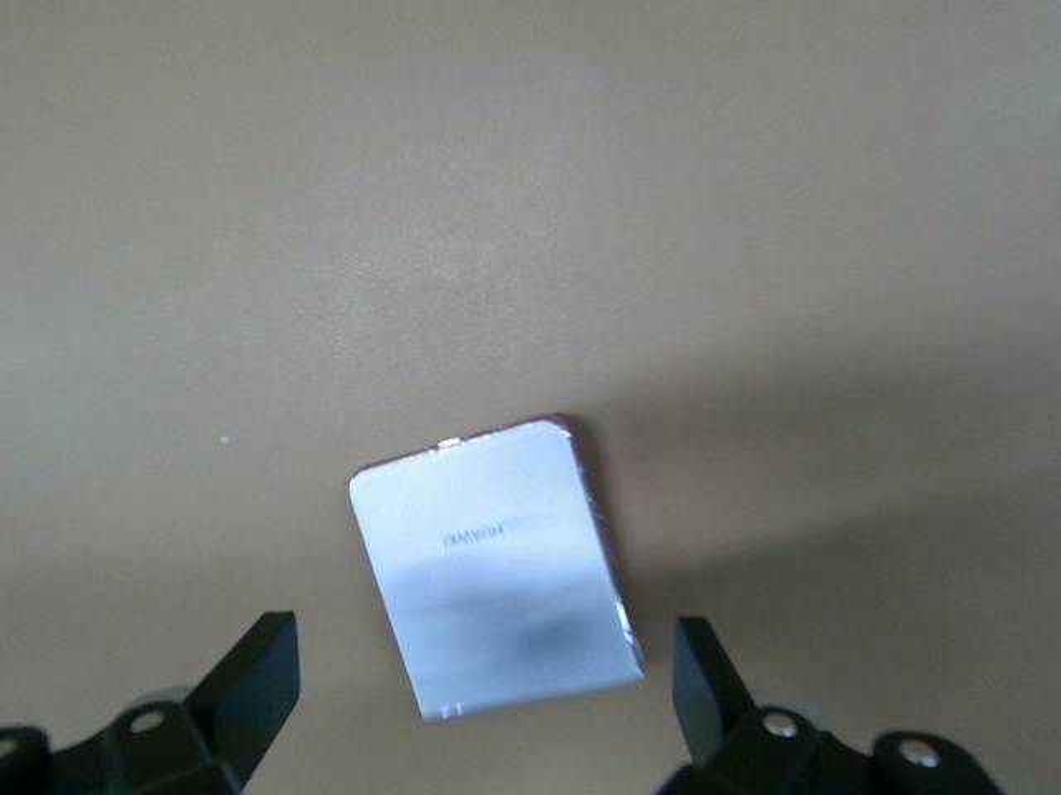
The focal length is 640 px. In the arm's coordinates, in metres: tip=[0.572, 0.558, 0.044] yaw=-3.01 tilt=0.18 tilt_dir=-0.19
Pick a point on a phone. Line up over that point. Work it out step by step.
Phone: at (494, 565)
Going straight down, the gripper lands at: (516, 590)
Error right in the picture ≈ -0.006 m
Error up in the picture ≈ 0.007 m
Picture right, in the arm's axes = (cos(yaw), sin(yaw)) = (cos(-3.01), sin(-3.01)) = (-0.991, -0.131)
Picture up, in the arm's axes = (-sin(yaw), cos(yaw)) = (0.131, -0.991)
Move = error right × picture right + error up × picture up = -0.006 × (-0.991, -0.131) + 0.007 × (0.131, -0.991) = (0.007, -0.006) m
Target = tip + move = (0.572, 0.558) + (0.007, -0.006) = (0.579, 0.552) m
Distance to move = √(0.007² + (-0.006)²) = 0.009 m
Lined up before moving (within 0.02 m)? 0.009 < 0.02, so yes
